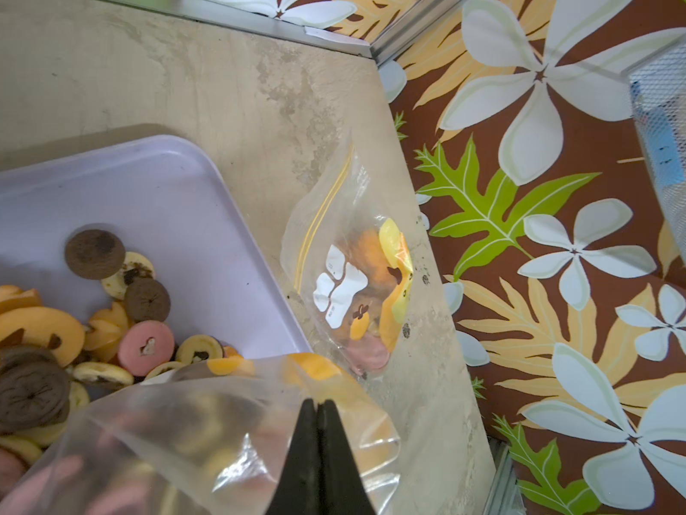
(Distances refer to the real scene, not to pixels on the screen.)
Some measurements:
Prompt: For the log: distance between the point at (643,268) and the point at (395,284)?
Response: 34.3 cm

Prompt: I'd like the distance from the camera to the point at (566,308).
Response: 47.2 cm

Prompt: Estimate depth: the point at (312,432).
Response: 7.8 cm

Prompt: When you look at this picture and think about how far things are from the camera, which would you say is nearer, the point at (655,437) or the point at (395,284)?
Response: the point at (395,284)

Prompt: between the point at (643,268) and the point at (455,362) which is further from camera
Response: the point at (455,362)

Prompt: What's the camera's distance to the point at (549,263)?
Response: 46.9 cm

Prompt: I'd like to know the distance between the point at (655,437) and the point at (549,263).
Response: 25.9 cm

